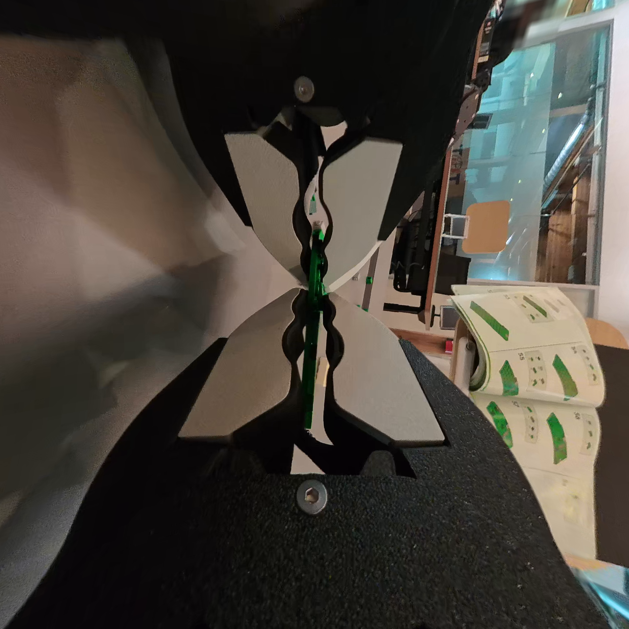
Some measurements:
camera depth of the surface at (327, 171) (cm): 9.8
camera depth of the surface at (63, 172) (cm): 8.7
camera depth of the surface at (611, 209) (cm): 311.9
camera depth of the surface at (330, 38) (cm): 6.8
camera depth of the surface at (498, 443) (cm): 6.3
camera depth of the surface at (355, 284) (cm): 39.8
